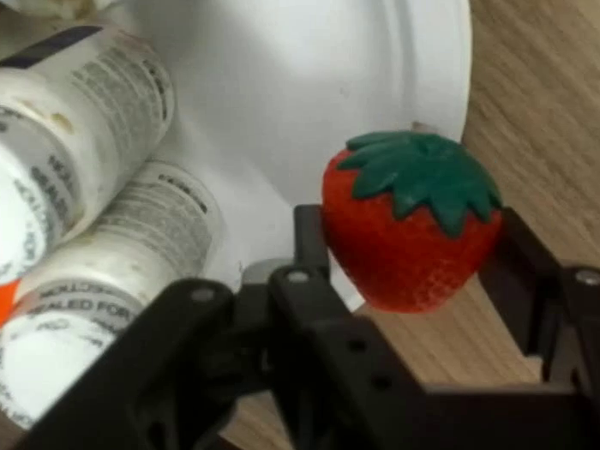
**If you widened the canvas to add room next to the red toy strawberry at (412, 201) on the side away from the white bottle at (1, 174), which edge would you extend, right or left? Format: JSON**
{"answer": "right"}

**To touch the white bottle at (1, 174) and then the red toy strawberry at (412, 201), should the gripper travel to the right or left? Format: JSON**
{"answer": "right"}

